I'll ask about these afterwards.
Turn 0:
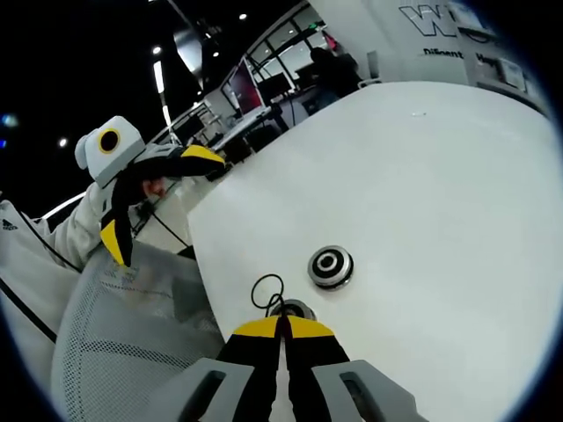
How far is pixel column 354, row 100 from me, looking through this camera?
60.8cm
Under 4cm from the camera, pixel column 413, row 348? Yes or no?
No
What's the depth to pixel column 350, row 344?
12.2cm
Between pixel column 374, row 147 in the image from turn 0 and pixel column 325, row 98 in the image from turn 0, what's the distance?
200.7cm
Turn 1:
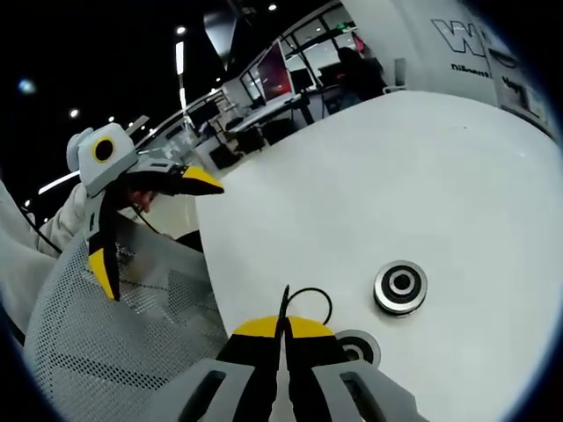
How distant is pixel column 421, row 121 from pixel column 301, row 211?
41.0cm
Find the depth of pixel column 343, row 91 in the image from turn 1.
162.3cm
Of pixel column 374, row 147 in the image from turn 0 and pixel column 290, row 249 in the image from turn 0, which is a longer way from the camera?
Pixel column 374, row 147 in the image from turn 0
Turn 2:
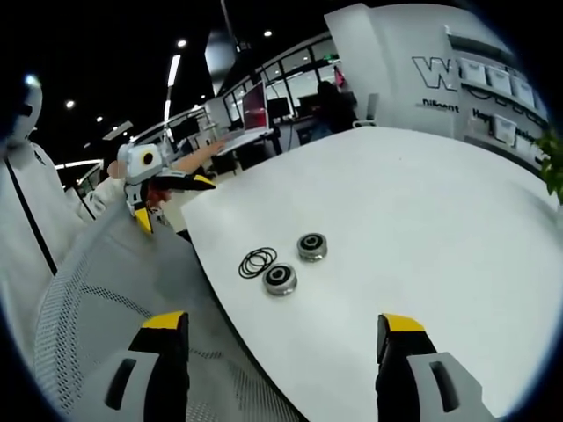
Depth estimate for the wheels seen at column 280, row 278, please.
21.4cm
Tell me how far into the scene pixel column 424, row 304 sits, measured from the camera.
14.7cm
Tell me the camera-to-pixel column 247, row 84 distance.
405.0cm
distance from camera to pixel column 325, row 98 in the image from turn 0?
177.6cm
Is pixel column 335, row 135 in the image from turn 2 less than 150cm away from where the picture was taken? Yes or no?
Yes
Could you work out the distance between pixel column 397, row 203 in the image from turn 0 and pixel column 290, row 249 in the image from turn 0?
14.7cm
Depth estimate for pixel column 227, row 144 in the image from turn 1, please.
366.9cm
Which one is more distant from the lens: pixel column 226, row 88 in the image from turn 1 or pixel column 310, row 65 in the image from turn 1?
Pixel column 226, row 88 in the image from turn 1
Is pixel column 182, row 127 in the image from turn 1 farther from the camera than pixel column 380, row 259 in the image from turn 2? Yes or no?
Yes
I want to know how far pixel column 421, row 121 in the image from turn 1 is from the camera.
32.0cm
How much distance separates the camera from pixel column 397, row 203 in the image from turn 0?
19.3cm
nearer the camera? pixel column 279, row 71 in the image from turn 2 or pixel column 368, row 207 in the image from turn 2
Pixel column 368, row 207 in the image from turn 2
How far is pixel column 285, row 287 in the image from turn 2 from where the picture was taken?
20.7cm
